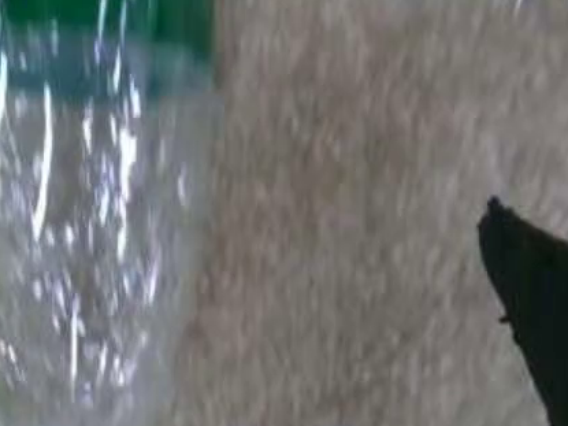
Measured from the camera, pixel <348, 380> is 16 cm away.
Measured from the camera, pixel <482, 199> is 16 cm away.
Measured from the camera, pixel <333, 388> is 16 cm away.
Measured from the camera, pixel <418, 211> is 16 cm away.
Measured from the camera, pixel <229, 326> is 16 cm away.
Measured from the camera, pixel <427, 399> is 16 cm away.
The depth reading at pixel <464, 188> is 16 cm.
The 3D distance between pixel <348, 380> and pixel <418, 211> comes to 3 cm.
